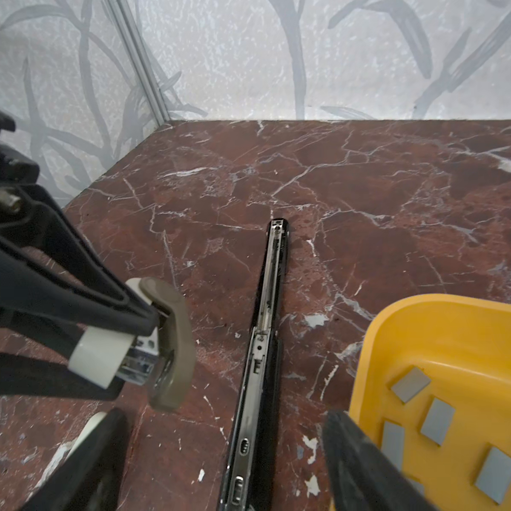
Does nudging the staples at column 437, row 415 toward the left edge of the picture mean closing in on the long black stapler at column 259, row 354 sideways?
Yes.
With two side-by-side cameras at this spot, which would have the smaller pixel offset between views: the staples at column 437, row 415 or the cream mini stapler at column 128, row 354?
The staples.
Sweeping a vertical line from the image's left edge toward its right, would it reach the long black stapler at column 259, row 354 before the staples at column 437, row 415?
Yes.
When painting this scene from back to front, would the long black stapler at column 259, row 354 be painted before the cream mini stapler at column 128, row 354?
Yes.
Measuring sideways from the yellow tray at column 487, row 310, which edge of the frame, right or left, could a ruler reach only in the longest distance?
Left.
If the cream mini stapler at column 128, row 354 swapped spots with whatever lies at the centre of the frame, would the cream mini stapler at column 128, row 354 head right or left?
Right.
